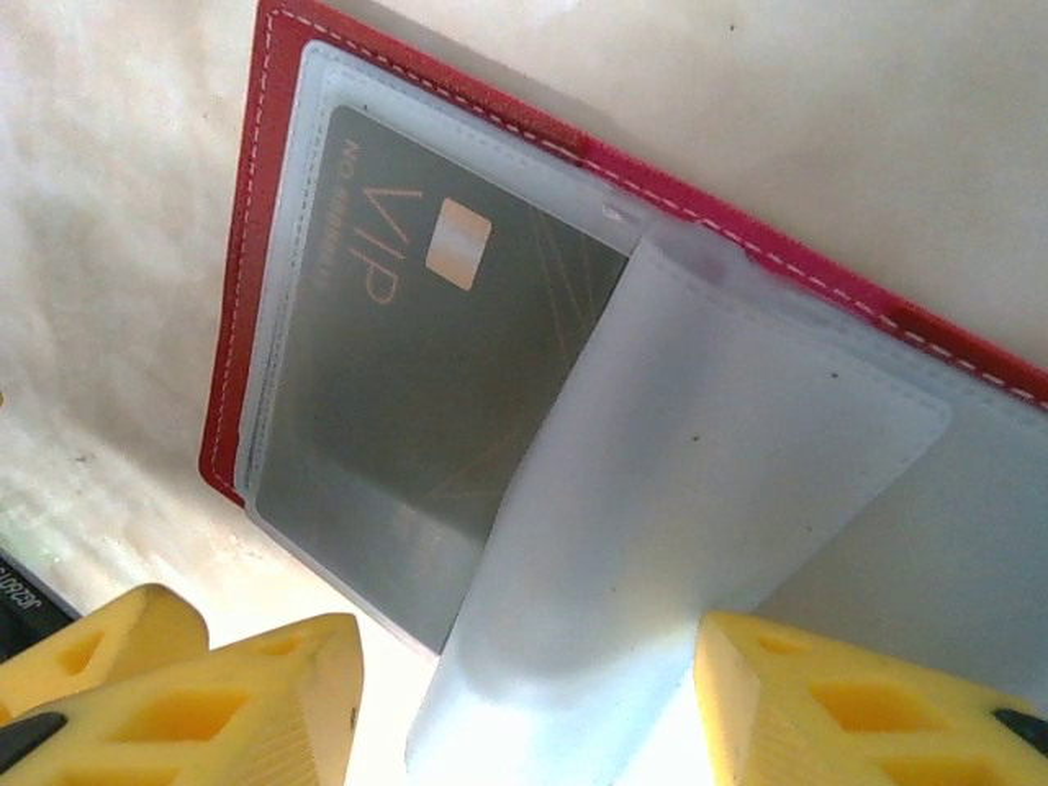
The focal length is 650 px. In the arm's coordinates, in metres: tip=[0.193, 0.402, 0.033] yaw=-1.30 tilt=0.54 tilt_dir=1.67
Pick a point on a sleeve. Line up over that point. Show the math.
Sleeve: at (704, 475)
Where the gripper would land: (544, 623)
Error right in the image ≈ 0.020 m
Error up in the image ≈ 0.028 m
Image right, in the arm's axes = (cos(yaw), sin(yaw)) = (cos(-1.30), sin(-1.30)) = (0.267, -0.964)
Image up, in the arm's axes = (-sin(yaw), cos(yaw)) = (0.964, 0.267)
Move = error right × image right + error up × image up = 0.020 × (0.267, -0.964) + 0.028 × (0.964, 0.267) = (0.032, -0.012) m
Target = tip + move = (0.193, 0.402) + (0.032, -0.012) = (0.225, 0.390) m
Length of the move = √(0.032² + (-0.012)²) = 0.034 m
Lined up before moving (within 0.02 m)? 0.034 ≥ 0.02, so no
